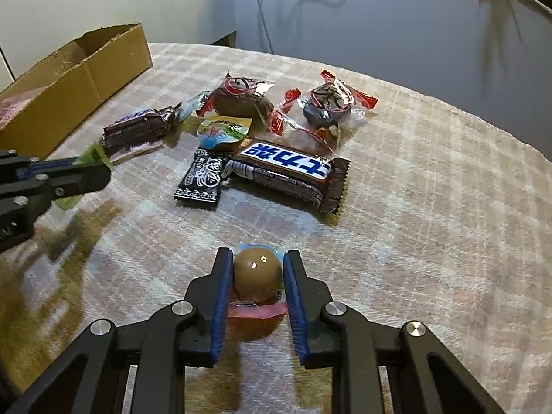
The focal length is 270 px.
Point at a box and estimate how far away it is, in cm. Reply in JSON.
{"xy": [97, 64], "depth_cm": 23.5}
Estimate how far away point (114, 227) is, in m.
0.161
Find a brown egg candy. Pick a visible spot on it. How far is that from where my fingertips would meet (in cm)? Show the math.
Where the fingertips would meet: at (256, 263), depth ≈ 12.9 cm
Brown egg candy: at (257, 265), depth ≈ 11.5 cm
Ahead = object depth − fingertip depth = 11.5 − 12.9 = -1.4 cm
Right of the fingertips ≈ 0.0 cm
Down from the fingertips ≈ -0.3 cm
Total distance = √(ahead² + right² + down²) = √((-1.4)² + 0.0² + (-0.3)²) = 1.4 cm
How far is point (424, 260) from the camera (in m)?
0.133
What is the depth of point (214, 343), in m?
0.069
